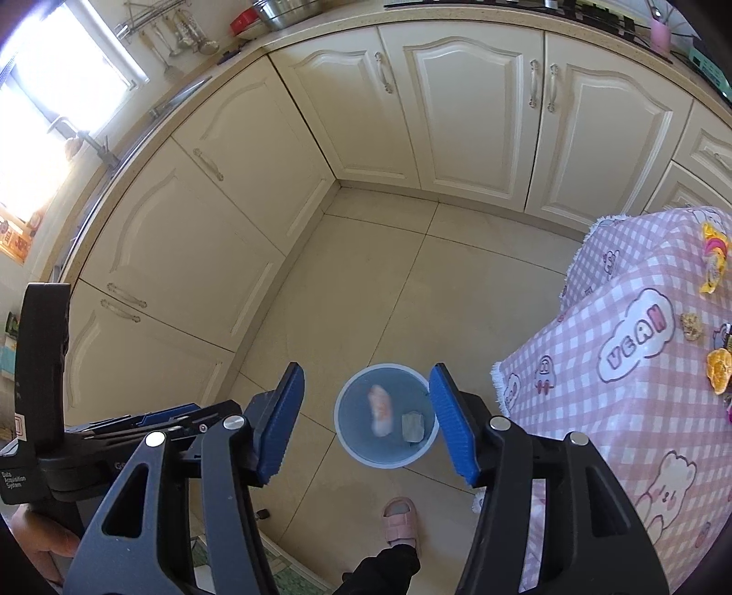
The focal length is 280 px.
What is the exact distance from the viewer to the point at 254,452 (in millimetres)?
68

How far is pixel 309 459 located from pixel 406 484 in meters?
0.34

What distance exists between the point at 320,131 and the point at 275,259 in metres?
0.53

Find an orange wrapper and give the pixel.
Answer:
(718, 370)

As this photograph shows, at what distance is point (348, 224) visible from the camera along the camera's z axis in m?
1.17

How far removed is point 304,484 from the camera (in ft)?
2.61

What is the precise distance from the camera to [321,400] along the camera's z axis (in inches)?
35.60

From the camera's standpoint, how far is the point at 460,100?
591 mm

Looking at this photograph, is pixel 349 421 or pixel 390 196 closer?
pixel 349 421

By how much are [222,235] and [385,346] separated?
0.64m

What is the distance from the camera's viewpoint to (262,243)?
0.95 m

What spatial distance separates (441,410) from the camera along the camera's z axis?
0.320 ft

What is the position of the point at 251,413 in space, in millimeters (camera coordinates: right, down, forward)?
(-38, 39, 84)

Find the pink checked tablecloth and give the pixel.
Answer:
(641,366)

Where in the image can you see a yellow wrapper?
(713,265)

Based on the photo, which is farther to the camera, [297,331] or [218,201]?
[297,331]

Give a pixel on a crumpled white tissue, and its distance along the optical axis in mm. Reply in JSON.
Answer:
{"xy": [413, 426], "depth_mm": 733}

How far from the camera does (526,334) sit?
791 millimetres

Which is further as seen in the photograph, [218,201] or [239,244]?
[239,244]

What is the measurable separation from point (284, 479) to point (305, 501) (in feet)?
0.36

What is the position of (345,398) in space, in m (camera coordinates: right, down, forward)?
(-0.047, 0.240, 0.644)
